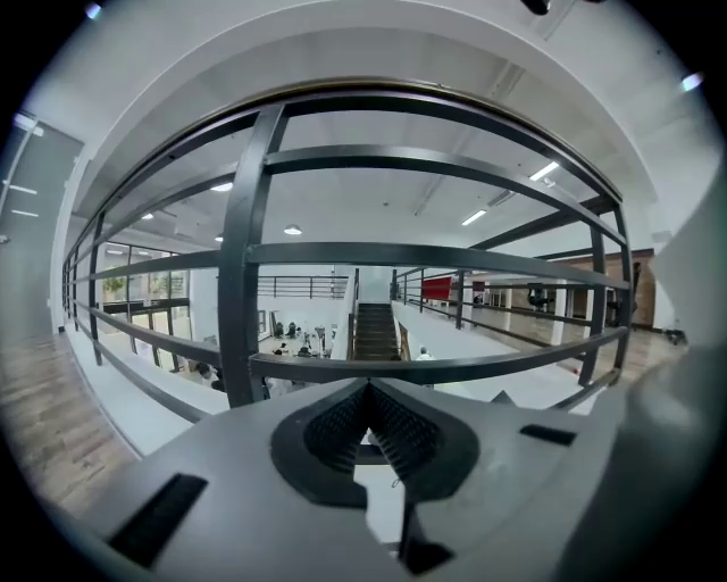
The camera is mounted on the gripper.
Input: What depth would a depth sensor at the camera report for point column 261, row 293? Answer in m. Leave out the unit.
Output: 6.70
Input: Point column 456, row 160 vs point column 358, row 355: is the first one nearer the camera?
Output: yes
Input: Relative to point column 390, row 188, how far back does point column 281, row 219 sit? Answer in m. Leave out the unit.
Output: 1.32
Input: Let me know the depth of point column 387, row 307. Answer in m. Leave out the unit.
Output: 6.37
Input: Find the real distance, not the image one, between point column 390, row 188 and point column 261, row 293. Answer in m. Leave out the unit.
Output: 6.50
